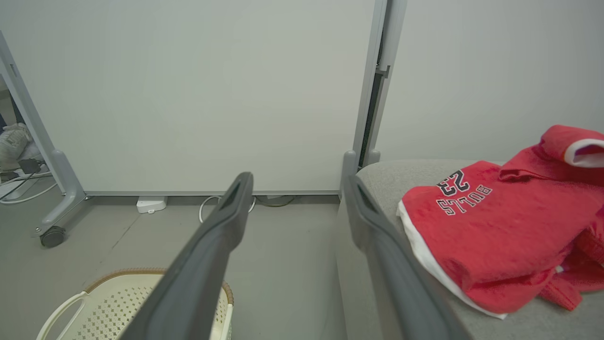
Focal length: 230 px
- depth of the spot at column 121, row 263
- approx. 63.5 centimeters
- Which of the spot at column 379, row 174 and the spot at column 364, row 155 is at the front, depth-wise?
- the spot at column 379, row 174
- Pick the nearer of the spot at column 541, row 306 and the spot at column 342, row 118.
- the spot at column 541, row 306
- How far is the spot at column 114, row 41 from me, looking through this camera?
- approx. 55.7 centimeters
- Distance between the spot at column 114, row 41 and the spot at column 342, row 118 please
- approx. 63.0 centimeters
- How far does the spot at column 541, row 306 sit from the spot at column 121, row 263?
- approx. 86.6 centimeters
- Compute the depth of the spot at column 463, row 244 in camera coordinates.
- approx. 22.2 centimeters
